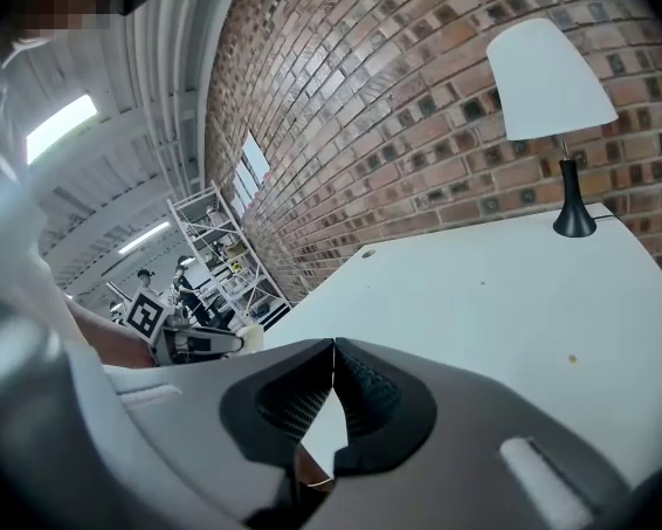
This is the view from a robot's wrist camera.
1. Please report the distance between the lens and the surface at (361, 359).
roughly 8.1 cm
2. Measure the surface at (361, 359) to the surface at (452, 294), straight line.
roughly 27.7 cm
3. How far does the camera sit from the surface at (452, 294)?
roughly 27.5 cm
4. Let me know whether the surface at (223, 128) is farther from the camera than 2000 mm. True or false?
false
